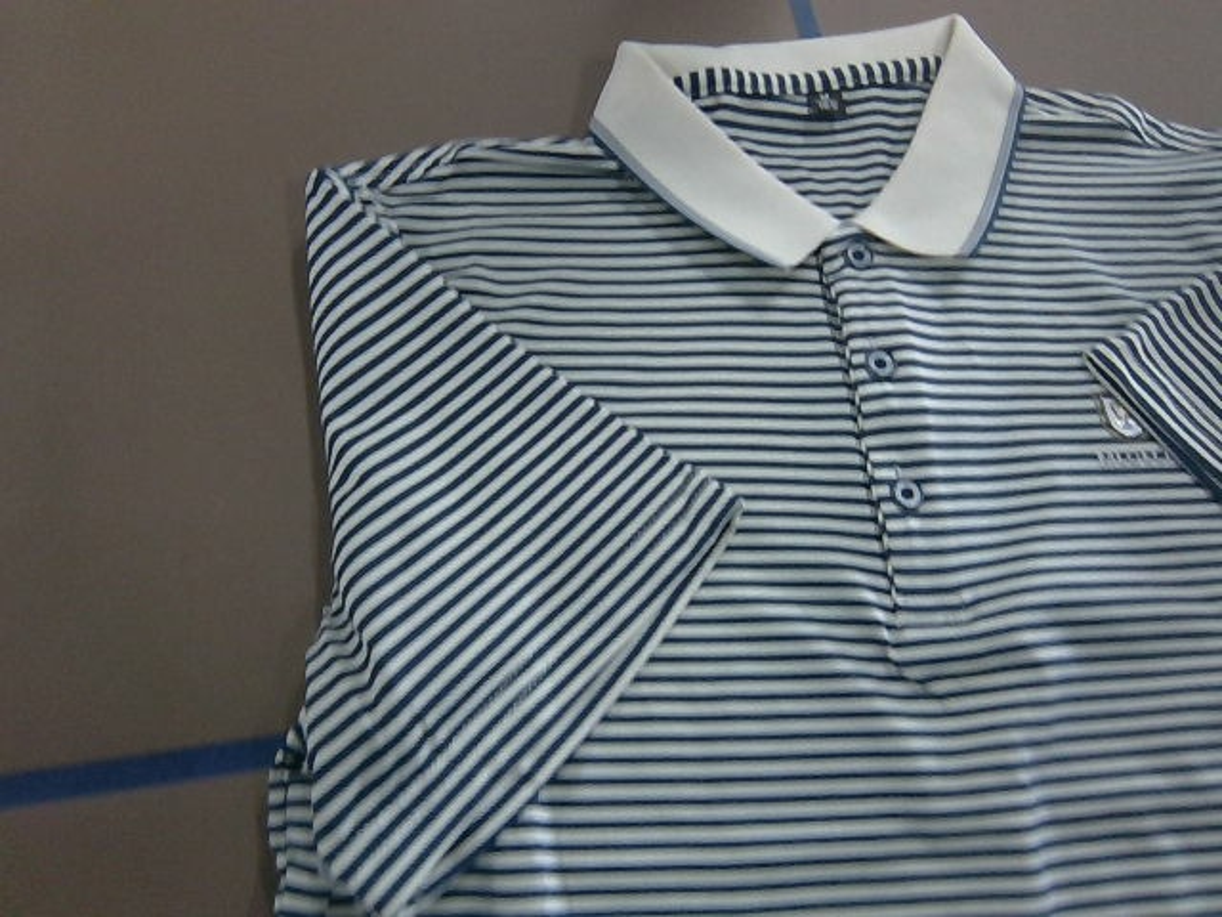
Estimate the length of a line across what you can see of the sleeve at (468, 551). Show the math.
Physical size ≈ 11.5 cm
Opposite edges: (333, 543), (710, 566)
Size in pixels = sqrt((710 - 333)^2 + (566 - 543)^2) = 378 px
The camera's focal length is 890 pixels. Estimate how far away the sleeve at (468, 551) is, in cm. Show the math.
Distance = focal length * physical size / size in pixels = 890 * 11.5 / 378 = 27.1 cm
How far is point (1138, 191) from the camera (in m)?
0.363
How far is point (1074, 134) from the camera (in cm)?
36.8
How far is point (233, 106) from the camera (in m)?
0.298
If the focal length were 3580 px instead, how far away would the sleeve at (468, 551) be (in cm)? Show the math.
Distance = focal length * physical size / size in pixels = 3580 * 11.5 / 378 = 108.9 cm
